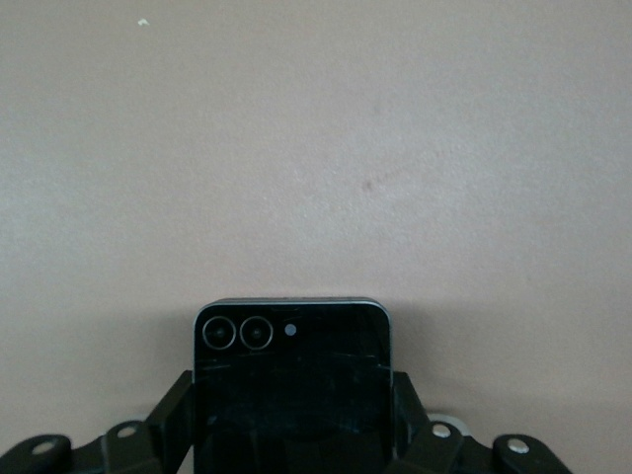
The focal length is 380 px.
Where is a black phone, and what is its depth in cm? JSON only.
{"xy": [292, 374], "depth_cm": 13.3}
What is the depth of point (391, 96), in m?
0.156
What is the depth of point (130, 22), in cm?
16.4
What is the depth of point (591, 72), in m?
0.151
